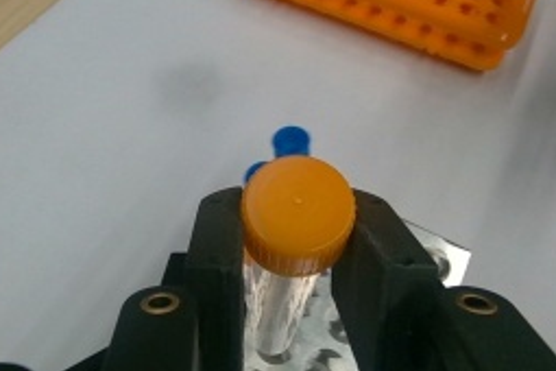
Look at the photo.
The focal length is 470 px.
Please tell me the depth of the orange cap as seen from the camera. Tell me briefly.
9.6 cm or so.
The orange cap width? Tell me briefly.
Looks like 2.2 cm.
